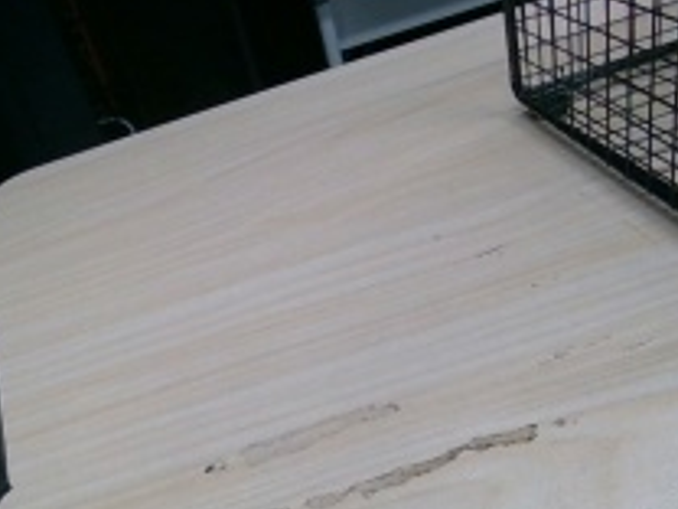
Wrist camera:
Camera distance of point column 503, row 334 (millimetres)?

I'd estimate 219 mm.

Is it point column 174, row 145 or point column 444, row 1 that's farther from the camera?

I think point column 444, row 1.

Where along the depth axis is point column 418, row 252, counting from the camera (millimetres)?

The depth is 268 mm.

